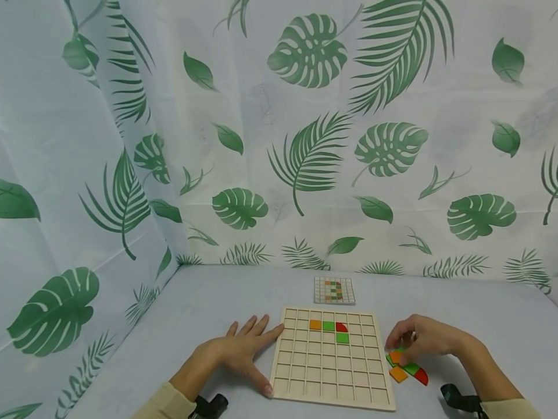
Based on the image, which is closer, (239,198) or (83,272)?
(83,272)

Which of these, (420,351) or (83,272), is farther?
(420,351)

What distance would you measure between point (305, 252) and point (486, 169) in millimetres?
495

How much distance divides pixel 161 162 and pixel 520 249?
2.933 feet

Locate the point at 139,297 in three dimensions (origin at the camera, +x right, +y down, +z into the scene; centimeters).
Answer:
(-31.3, 21.8, 64.5)

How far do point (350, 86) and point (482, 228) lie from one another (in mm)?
496

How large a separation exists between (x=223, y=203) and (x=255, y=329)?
0.341 metres

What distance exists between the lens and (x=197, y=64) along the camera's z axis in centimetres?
58.5

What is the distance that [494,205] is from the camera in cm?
62.5

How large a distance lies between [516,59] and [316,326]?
0.696 m

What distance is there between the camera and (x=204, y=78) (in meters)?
0.598

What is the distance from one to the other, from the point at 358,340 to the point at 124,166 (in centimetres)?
58.9

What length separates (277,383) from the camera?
1.697 feet

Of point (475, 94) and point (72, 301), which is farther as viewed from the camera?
point (475, 94)

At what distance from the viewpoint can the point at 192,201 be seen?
2.405 ft

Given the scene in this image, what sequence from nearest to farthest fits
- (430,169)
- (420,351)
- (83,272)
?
1. (83,272)
2. (420,351)
3. (430,169)

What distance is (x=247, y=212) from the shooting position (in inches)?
29.03

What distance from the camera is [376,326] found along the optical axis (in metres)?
0.626

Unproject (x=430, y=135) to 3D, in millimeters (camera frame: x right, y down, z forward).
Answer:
(317, -171, 575)

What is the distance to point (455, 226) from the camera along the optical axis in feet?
2.208

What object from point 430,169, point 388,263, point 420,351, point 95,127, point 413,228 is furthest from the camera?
point 388,263

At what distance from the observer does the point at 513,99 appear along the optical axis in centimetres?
51.6

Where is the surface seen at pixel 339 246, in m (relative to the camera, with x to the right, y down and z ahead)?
(0.168, 0.114, 0.776)
